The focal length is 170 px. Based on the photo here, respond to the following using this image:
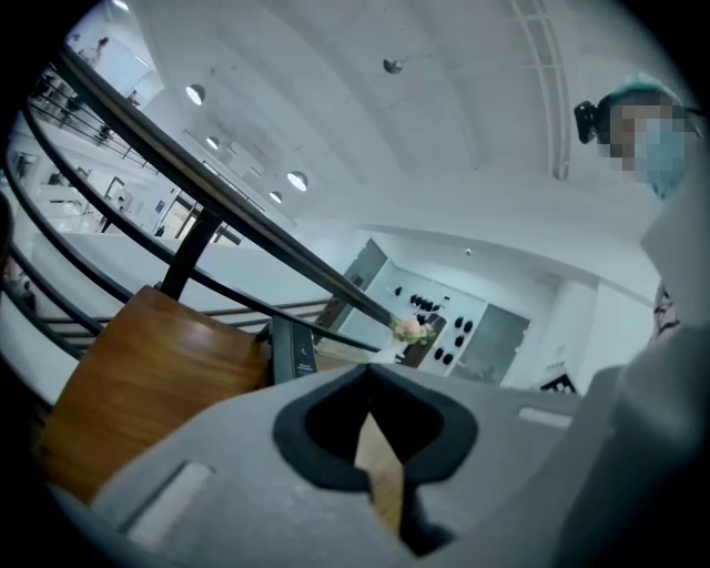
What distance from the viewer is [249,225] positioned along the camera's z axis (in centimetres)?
54.8

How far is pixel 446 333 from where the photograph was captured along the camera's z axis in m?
4.048

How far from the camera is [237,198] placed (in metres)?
0.501

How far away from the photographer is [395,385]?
7.9cm
